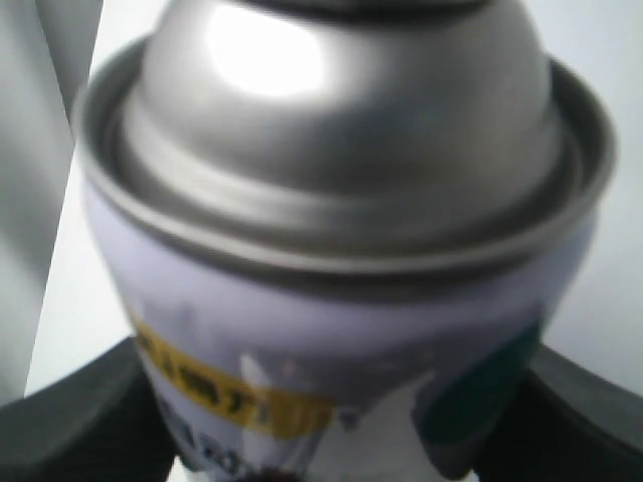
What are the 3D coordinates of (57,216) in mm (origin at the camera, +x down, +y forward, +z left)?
(-3, 671, 352)

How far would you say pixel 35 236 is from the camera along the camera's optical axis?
65.7 centimetres

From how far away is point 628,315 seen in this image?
0.15 m

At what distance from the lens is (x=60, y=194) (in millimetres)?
662

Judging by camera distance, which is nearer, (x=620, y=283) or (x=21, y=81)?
(x=620, y=283)

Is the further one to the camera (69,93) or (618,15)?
(69,93)

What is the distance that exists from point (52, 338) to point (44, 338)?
0.02 meters

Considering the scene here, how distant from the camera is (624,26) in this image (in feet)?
0.47

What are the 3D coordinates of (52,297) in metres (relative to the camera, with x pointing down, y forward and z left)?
(0.075, 0.472, 0.252)

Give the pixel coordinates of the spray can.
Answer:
(342, 330)

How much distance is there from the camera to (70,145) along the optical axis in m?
0.64

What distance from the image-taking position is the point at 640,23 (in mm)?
142

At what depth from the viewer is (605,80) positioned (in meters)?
0.15

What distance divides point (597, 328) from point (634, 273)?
0.02m

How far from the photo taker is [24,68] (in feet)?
1.87

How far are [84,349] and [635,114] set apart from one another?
42.6 centimetres

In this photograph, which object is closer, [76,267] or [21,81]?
[76,267]
